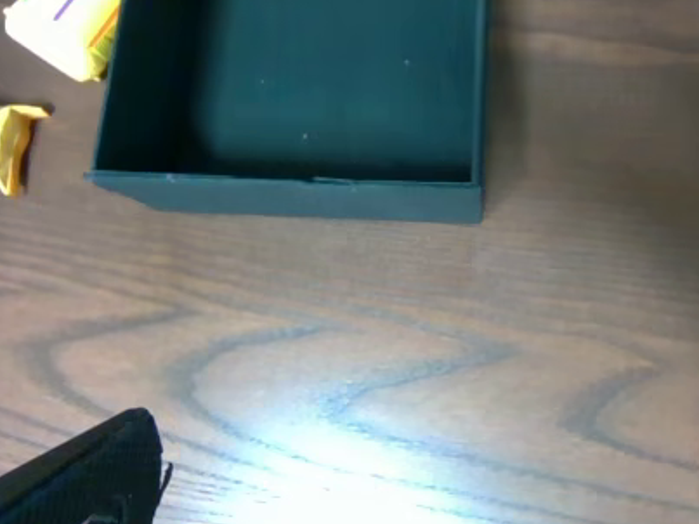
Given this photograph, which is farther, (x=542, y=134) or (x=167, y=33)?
(x=167, y=33)

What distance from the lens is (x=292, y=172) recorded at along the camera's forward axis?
0.36 metres

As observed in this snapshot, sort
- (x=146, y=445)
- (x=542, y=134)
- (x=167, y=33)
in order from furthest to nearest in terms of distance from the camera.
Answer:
(x=167, y=33) > (x=542, y=134) > (x=146, y=445)

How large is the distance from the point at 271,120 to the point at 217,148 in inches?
1.53

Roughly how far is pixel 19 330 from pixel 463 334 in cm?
28.1

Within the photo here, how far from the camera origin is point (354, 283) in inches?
13.51

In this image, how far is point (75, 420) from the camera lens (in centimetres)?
36.9

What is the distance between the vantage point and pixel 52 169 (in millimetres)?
400

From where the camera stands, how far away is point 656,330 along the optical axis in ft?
0.98

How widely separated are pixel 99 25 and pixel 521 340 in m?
0.32

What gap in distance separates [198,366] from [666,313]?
0.28 m

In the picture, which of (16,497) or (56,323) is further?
(56,323)

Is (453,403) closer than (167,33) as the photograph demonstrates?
Yes

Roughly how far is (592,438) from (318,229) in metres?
0.20

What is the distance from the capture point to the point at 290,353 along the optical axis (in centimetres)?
34.6

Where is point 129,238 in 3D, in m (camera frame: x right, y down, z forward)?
(-0.138, -0.015, 0.380)

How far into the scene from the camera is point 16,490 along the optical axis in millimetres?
77

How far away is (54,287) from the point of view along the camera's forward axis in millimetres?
387

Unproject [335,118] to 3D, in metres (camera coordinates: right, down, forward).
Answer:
(-0.008, -0.091, 0.360)

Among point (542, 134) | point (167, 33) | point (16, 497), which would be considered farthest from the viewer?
point (167, 33)

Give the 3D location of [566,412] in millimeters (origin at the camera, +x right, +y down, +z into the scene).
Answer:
(122, 85, 305)

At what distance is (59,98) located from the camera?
0.41 metres

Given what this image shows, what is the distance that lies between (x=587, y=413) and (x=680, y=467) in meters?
0.06
